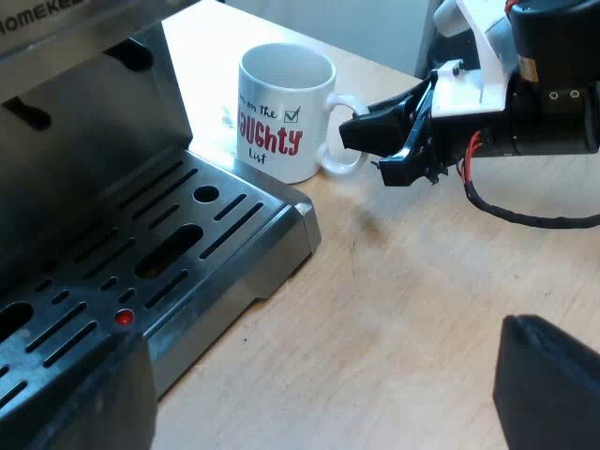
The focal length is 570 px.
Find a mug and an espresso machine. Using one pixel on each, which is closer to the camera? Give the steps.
Mug: at (280, 112), depth ≈ 43.8 cm
Espresso machine: at (84, 131), depth ≈ 36.7 cm
Depths: 36.7 < 43.8
Closer: espresso machine
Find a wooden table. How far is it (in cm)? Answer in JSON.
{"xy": [403, 309], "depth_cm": 42.4}
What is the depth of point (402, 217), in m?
0.492
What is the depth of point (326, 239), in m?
0.469
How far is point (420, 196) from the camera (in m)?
0.511
